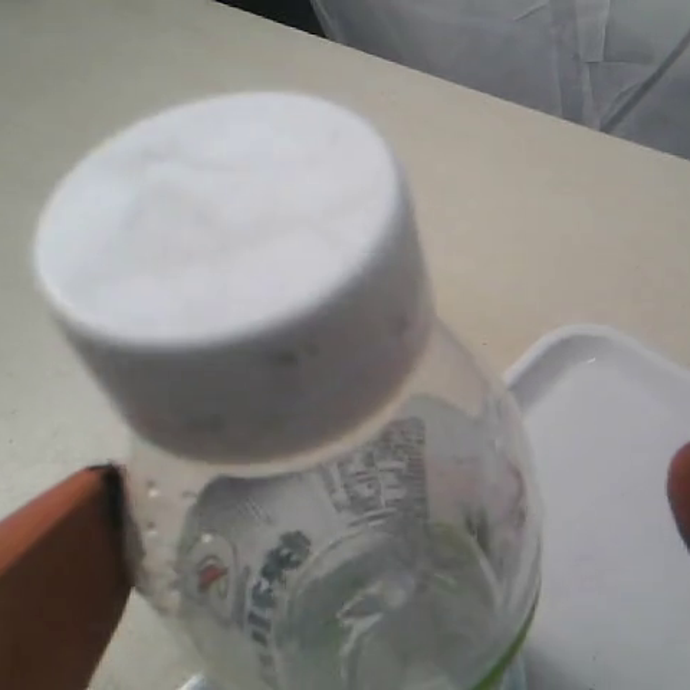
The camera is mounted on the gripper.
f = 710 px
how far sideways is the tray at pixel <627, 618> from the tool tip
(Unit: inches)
right 0.8
